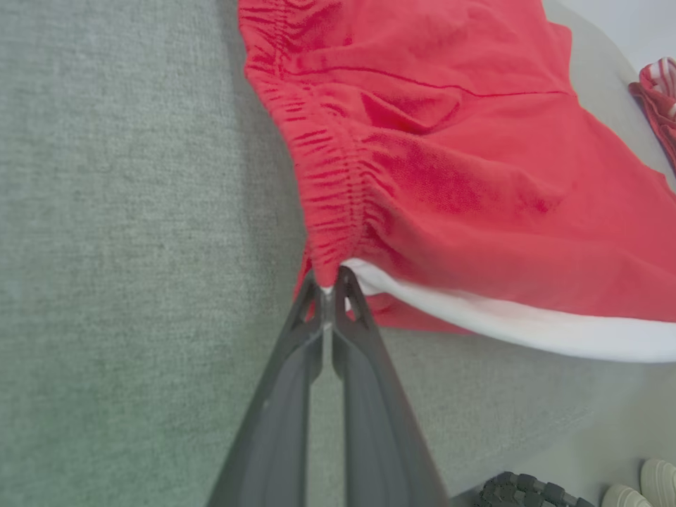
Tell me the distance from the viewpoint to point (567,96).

25.3 cm

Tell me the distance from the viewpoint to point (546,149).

22.1 cm

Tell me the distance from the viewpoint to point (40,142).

10.0 cm

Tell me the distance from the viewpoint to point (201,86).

13.1 cm

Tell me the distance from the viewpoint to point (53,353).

8.9 cm

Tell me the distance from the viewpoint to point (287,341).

7.7 cm

